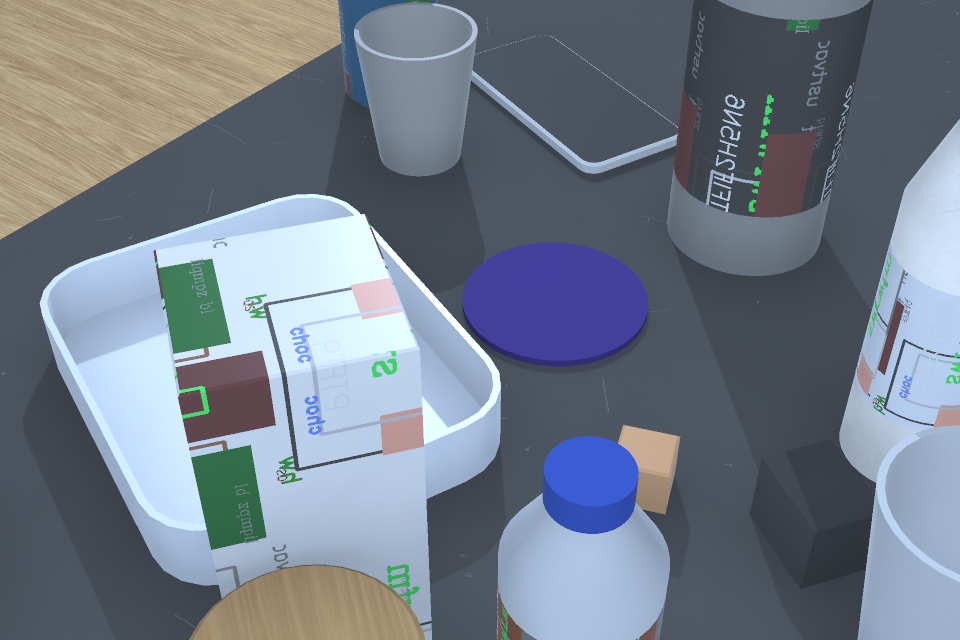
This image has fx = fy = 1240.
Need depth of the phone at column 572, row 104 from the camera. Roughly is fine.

815 millimeters

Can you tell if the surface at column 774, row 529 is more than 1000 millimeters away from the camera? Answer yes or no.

No

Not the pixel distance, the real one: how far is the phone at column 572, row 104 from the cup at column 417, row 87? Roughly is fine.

139 millimeters

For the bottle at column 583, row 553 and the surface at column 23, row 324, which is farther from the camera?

The surface at column 23, row 324

